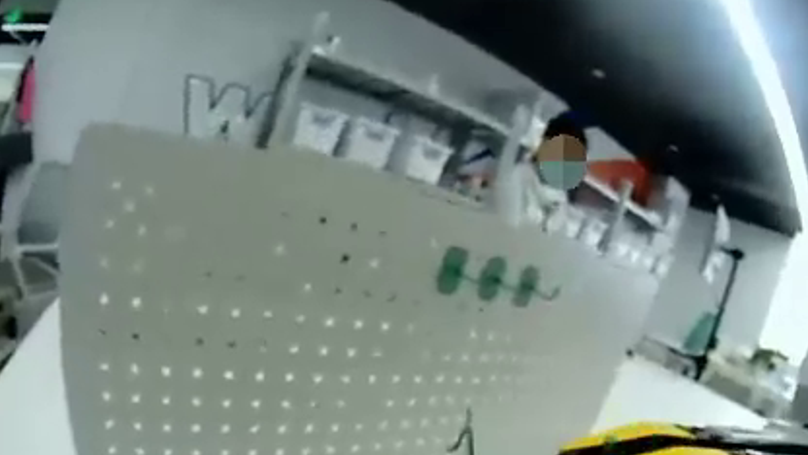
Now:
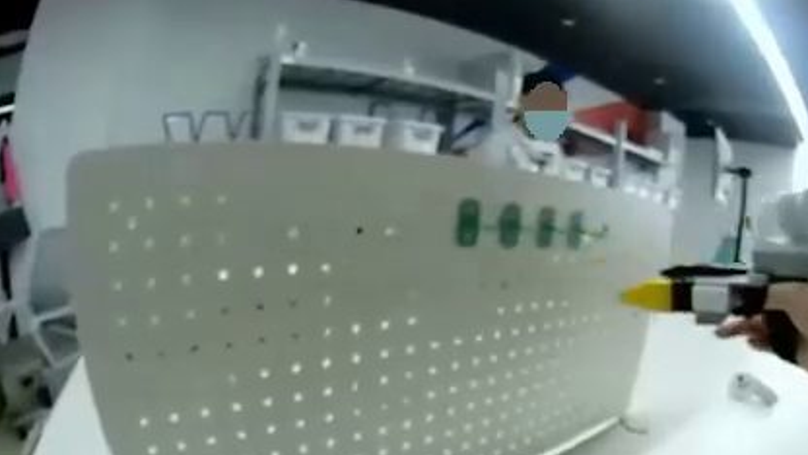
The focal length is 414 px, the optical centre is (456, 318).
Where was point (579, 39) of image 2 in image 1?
[604, 92]
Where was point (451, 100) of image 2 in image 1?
[468, 125]
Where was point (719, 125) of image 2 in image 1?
[722, 201]
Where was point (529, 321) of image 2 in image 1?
[491, 372]
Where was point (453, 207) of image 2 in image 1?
[440, 252]
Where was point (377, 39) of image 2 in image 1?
[410, 50]
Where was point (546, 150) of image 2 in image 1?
[553, 198]
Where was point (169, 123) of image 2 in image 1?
[191, 85]
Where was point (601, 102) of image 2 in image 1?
[612, 157]
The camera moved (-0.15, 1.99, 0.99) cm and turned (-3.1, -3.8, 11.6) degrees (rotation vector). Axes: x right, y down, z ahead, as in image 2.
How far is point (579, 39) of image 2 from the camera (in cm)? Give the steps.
Same point in image 1: (604, 92)
Lens distortion: too large to triangulate
Estimated depth ≈ 286.7 cm
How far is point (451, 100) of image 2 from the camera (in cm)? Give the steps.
Same point in image 1: (468, 125)
Lens distortion: too large to triangulate
Estimated depth ≈ 269.7 cm
